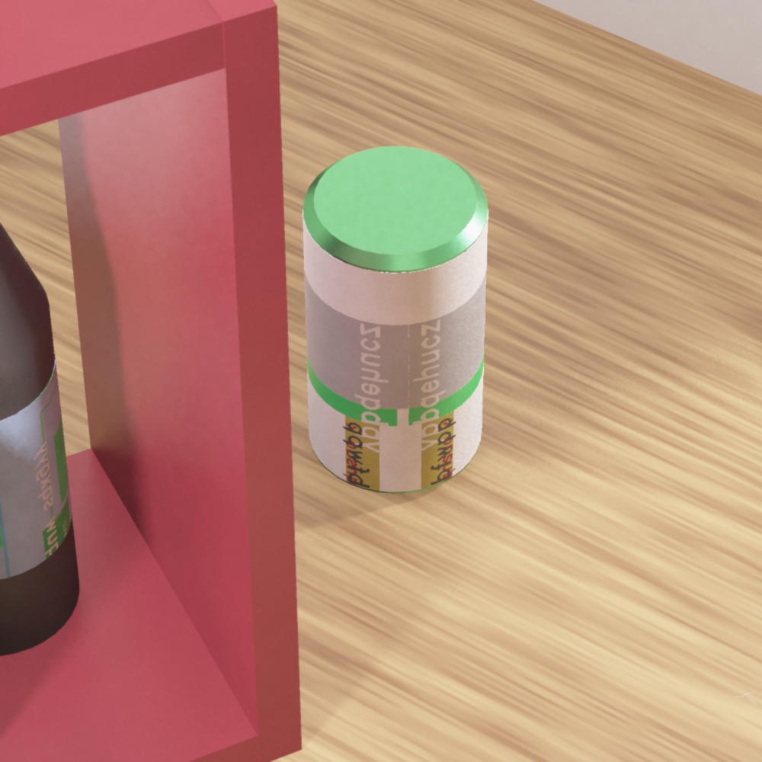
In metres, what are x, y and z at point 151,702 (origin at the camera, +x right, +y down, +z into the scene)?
(-0.080, 0.111, 1.072)

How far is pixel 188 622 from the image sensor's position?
1098 millimetres

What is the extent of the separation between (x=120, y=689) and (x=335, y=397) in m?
0.14

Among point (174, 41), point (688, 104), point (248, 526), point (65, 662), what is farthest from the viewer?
point (688, 104)

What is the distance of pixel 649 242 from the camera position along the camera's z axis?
4.142ft

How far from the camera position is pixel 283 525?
99.3 cm

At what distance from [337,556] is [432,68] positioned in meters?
0.29

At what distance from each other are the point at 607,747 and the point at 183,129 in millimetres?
296

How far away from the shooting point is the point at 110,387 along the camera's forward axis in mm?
1098

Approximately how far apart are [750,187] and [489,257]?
0.12 meters

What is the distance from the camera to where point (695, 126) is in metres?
1.31

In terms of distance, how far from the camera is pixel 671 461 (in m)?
1.18

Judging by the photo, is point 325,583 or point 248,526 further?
point 325,583

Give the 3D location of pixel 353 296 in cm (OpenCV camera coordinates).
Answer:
(-1.0, -3.0, 109.1)

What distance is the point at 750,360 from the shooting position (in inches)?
47.80

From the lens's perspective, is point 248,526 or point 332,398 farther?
point 332,398

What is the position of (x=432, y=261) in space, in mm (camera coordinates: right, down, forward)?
(18, -42, 1080)

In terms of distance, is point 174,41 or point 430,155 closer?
point 174,41

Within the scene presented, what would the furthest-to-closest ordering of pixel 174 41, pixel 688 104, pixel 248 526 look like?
pixel 688 104 → pixel 248 526 → pixel 174 41

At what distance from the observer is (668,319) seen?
4.037ft

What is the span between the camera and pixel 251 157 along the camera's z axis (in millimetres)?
880

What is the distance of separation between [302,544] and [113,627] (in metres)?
0.09

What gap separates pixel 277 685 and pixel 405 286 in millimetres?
148
